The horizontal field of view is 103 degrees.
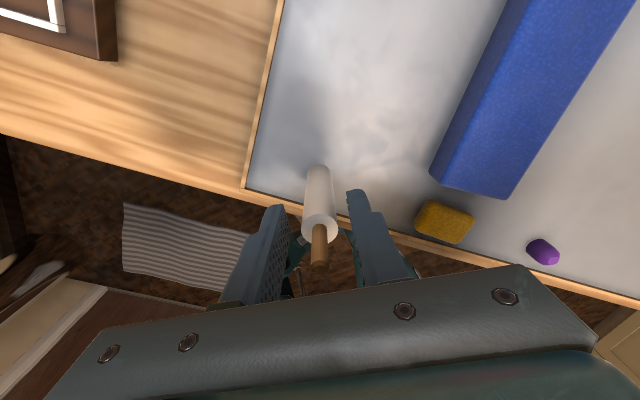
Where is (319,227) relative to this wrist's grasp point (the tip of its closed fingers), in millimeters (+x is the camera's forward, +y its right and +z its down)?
(-20, 1, 7)

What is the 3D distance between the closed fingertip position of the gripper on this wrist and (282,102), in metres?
0.087

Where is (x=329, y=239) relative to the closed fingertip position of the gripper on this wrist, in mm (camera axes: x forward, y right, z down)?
(-12, 7, 15)

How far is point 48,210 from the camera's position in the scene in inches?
44.02

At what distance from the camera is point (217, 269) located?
1262 millimetres

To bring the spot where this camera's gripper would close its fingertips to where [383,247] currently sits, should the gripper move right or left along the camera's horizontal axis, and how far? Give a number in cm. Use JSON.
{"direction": "right", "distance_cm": 2.5}

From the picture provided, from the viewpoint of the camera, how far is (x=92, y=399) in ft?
0.173

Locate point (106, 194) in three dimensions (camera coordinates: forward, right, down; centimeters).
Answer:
(108.5, -90.5, -2.3)

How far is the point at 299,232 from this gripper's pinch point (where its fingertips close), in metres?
0.691

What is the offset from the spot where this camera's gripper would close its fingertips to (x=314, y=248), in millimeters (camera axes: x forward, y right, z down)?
(-34, -1, 16)

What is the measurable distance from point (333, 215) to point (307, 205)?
0.018 m

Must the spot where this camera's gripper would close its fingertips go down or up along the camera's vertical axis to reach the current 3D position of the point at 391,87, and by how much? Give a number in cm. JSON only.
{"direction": "up", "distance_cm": 8.6}

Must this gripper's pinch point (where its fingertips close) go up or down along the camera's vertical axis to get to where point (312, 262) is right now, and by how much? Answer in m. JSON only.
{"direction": "down", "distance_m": 0.020}

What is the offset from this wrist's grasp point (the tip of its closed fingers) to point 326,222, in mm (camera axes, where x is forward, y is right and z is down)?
(-17, 5, 5)

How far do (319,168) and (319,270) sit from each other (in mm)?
101

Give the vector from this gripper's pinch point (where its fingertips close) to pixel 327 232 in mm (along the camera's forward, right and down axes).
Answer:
(-14, 5, 11)

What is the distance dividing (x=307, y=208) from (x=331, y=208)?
0.013 m

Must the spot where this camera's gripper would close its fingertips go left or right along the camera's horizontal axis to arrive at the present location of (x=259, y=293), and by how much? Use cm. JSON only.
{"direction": "left", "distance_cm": 2.0}

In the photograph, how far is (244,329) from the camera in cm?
6.0

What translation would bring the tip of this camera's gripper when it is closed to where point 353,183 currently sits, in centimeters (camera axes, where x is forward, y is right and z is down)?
(6.0, 2.9, -2.1)
